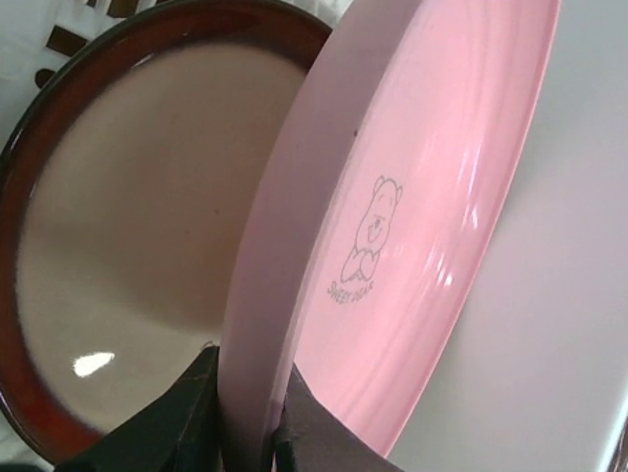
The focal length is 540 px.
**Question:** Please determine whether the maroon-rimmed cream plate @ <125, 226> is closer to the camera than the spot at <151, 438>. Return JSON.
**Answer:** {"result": false}

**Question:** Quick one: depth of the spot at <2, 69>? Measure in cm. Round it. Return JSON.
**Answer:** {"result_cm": 17}

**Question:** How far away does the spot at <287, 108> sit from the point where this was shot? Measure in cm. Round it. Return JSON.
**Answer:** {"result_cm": 22}

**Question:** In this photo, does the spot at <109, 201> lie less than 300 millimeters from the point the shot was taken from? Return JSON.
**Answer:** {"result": true}

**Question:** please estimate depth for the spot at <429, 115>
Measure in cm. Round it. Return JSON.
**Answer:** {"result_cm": 19}

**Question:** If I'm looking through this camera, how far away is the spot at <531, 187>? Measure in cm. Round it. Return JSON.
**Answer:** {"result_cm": 26}

